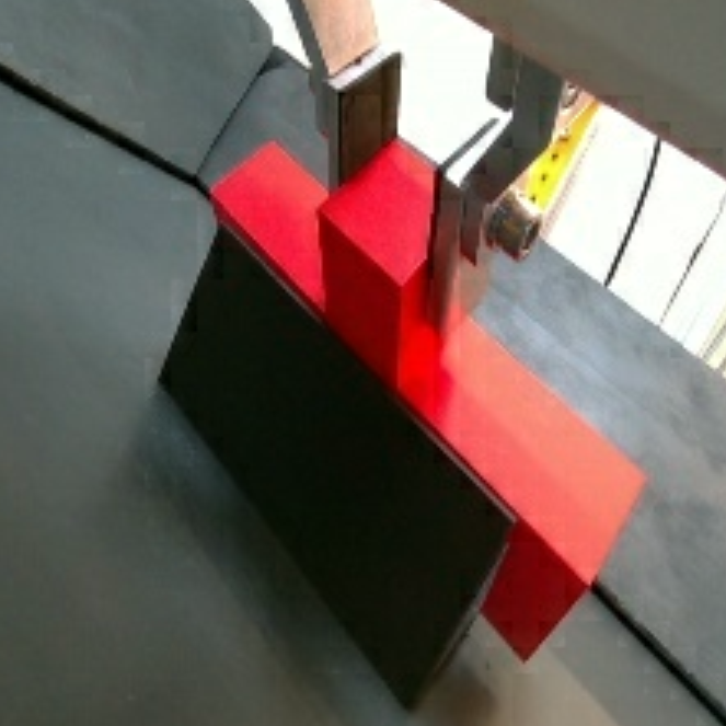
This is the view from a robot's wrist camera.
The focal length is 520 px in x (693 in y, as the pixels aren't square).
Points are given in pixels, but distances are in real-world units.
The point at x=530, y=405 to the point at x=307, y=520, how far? approximately 7.0 centimetres
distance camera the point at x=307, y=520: approximately 15.3 centimetres
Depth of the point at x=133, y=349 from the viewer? approximately 19.0 centimetres
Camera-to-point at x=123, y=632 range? approximately 10.2 centimetres
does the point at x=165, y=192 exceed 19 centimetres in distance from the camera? yes
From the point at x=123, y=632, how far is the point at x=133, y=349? approximately 10.5 centimetres
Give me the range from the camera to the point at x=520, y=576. approximately 14.3 centimetres
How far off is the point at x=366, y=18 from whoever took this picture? approximately 12.7 centimetres
